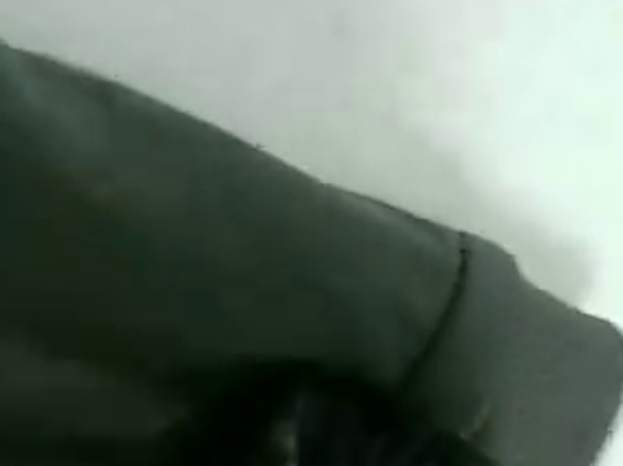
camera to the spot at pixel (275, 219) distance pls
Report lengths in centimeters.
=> 11.6
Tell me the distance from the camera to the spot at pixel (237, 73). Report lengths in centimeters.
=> 11.6
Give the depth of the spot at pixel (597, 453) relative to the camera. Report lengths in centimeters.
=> 12.7
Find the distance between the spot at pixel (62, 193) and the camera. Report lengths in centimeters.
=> 11.3
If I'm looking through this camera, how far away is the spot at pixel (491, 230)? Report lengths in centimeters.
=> 12.0
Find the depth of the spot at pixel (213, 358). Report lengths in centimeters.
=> 12.1
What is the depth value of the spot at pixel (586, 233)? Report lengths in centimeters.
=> 12.0
